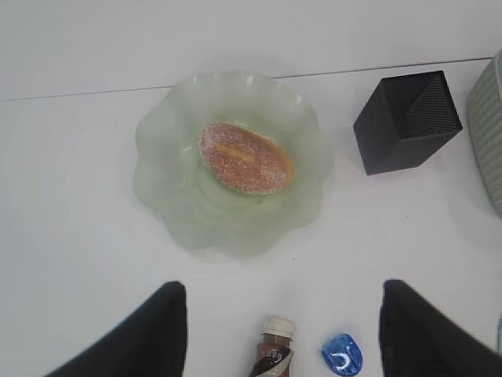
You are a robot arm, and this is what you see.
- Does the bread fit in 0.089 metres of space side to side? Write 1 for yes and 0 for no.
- 1
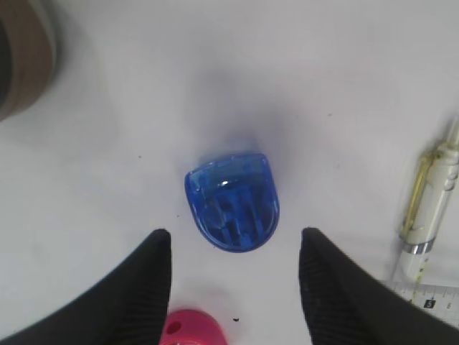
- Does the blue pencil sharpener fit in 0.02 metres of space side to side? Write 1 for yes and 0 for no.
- 0
